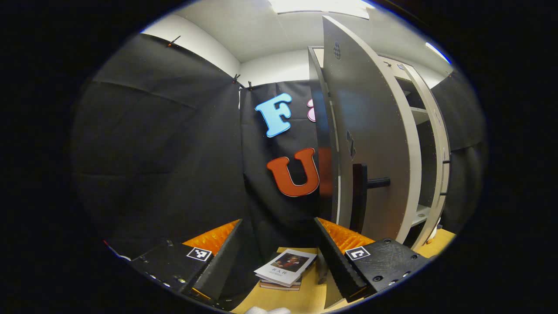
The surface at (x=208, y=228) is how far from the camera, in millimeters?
571 millimeters
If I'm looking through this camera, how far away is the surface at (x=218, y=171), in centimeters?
71.3 centimeters
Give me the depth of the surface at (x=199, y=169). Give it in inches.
23.4 inches
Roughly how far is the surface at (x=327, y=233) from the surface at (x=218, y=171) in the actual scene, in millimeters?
719 millimeters
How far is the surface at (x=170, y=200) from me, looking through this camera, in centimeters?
42.4 centimeters
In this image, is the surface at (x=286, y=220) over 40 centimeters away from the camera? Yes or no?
yes
